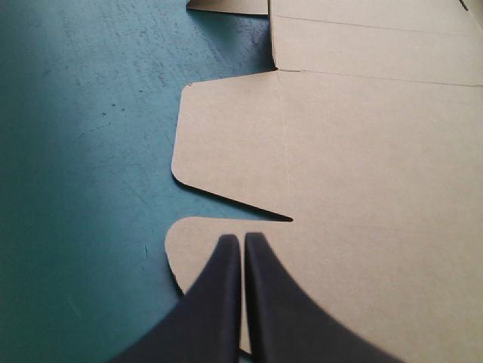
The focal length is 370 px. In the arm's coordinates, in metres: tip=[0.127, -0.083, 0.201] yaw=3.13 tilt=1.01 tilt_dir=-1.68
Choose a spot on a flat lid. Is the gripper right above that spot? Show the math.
Flat lid: at (362, 190)
Where the gripper would land: (211, 349)
Offset right in the picture ≈ 0.126 m
Offset up in the picture ≈ 0.122 m
Picture right, in the arm's axes = (cos(yaw), sin(yaw)) = (cos(3.13), sin(3.13)) = (-1.000, 0.012)
Picture up, in the arm's axes = (-sin(yaw), cos(yaw)) = (-0.012, -1.000)
Move = offset right * picture right + offset up * picture up = 0.126 * (-1.000, 0.012) + 0.122 * (-0.012, -1.000) = (-0.127, -0.120) m
Goal = tip + move = (0.127, -0.083) + (-0.127, -0.120) = (0.000, -0.203) m
Distance to move = sqrt((-0.127)^2 + (-0.120)^2) = 0.175 m
Lined up (within 0.02 m)? 0.175 >= 0.02, so no
